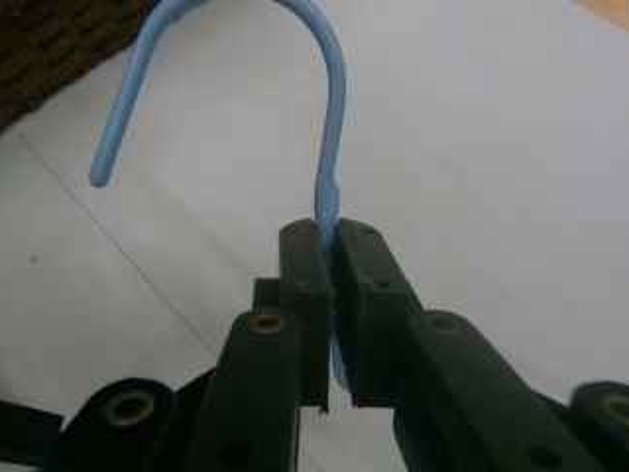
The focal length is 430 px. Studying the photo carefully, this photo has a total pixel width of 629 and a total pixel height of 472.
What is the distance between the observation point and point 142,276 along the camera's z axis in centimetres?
19.2

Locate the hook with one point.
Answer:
(333, 117)

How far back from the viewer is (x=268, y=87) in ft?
0.78

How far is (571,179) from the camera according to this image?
0.743 feet

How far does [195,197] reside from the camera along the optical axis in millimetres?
209

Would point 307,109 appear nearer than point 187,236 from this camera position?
No

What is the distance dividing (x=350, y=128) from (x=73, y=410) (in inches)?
7.32

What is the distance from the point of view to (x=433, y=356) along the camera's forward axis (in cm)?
6.5

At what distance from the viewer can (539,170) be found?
228mm

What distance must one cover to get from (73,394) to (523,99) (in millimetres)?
270

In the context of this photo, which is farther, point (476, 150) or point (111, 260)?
point (476, 150)

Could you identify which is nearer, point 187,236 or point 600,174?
point 187,236

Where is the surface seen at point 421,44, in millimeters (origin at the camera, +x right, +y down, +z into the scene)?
(63, -113, 256)

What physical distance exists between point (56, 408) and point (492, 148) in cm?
24.0

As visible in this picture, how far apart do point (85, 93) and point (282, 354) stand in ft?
0.75

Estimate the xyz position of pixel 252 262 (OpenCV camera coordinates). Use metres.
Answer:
(-0.029, 0.012, 0.199)

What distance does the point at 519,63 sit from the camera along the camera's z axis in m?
0.26

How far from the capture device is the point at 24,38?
0.642ft
